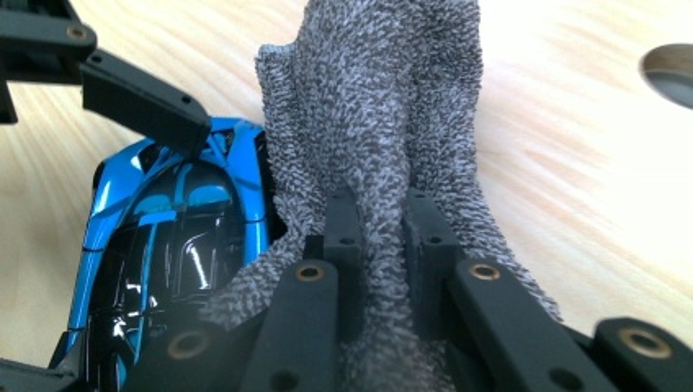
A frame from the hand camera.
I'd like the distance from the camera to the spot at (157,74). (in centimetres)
approx. 19.7 centimetres
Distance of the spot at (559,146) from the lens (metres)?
approx. 0.150 metres
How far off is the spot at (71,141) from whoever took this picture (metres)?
approx. 0.176 metres
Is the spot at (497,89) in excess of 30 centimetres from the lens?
no
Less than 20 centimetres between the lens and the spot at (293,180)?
yes
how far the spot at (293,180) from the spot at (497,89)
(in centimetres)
approx. 11.9 centimetres
